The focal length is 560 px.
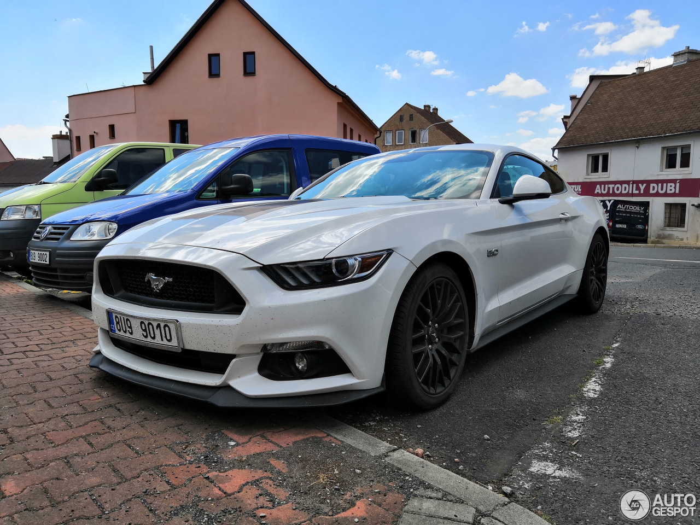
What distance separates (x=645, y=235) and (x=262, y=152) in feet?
91.9

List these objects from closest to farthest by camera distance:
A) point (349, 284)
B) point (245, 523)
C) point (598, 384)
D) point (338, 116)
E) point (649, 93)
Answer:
1. point (245, 523)
2. point (349, 284)
3. point (598, 384)
4. point (338, 116)
5. point (649, 93)

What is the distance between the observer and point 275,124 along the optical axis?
2511cm

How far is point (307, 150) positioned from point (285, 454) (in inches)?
178

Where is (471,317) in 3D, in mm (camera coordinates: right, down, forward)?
(705, 320, 3260)

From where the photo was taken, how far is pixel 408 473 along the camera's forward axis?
2229 mm

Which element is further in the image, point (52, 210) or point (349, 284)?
point (52, 210)

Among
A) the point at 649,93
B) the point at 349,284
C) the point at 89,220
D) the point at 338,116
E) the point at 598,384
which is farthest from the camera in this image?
the point at 649,93

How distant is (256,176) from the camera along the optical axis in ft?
19.3

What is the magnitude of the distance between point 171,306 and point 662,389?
2.79 m

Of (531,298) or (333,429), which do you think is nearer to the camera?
(333,429)

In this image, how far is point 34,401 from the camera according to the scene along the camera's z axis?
299 cm

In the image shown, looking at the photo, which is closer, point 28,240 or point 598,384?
point 598,384

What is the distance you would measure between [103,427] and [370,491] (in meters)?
1.36

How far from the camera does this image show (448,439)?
2621 millimetres

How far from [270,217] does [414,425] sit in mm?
1289

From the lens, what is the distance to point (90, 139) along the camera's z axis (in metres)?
29.5

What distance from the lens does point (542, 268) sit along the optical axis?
4.07 m

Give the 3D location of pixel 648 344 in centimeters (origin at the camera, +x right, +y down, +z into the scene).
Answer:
(225, 62, 422)

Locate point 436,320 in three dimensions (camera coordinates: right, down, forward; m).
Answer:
(0.45, 0.30, 2.92)

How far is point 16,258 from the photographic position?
6699 millimetres

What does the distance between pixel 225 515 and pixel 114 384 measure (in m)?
1.61

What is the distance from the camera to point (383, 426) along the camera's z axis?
2740mm
